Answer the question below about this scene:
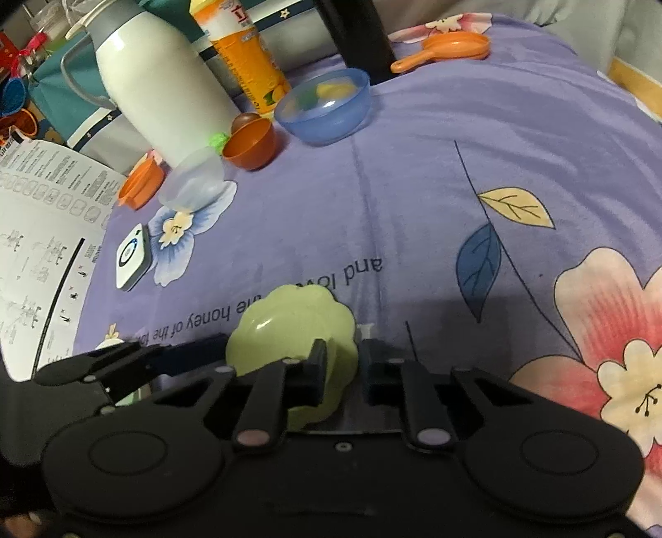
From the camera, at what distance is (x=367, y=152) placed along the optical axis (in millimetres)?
257

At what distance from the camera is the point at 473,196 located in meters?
0.19

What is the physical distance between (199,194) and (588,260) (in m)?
0.37

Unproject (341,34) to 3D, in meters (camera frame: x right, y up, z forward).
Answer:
(-0.001, 0.274, 0.275)

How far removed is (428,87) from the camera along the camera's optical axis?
0.901 feet

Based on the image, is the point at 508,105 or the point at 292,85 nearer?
the point at 508,105

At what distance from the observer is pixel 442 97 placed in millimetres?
258

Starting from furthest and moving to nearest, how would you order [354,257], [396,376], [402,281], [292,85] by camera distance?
[292,85] → [354,257] → [402,281] → [396,376]

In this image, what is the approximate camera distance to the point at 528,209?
0.17m

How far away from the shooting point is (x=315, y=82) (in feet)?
0.98

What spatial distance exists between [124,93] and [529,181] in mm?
462

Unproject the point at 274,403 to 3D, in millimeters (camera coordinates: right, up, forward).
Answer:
(-17, -32, 69)

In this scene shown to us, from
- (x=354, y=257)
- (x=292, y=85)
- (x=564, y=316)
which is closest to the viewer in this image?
(x=564, y=316)

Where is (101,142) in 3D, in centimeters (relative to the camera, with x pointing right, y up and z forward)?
(-55.6, 30.1, 49.8)

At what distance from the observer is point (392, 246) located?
197 mm

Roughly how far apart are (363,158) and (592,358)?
0.751 ft

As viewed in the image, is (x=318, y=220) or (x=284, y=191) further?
(x=284, y=191)

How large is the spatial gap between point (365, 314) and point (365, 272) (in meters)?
0.03

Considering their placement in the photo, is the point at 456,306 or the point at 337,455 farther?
the point at 456,306

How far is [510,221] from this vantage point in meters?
0.17

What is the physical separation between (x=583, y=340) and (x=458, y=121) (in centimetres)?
20.4

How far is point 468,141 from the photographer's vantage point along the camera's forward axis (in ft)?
0.71
